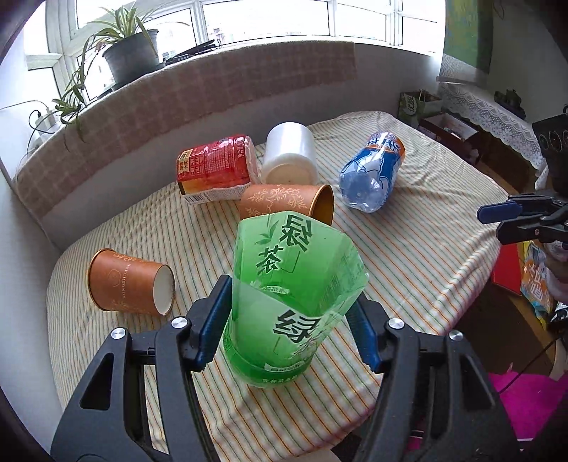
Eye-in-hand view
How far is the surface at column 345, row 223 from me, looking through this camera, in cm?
25.3 cm

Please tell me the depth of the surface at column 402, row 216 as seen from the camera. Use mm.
251 mm

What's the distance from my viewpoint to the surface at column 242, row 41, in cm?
84.4 cm

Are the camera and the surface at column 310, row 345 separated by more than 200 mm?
No

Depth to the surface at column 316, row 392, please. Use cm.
13.8 cm

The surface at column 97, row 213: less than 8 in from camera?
No

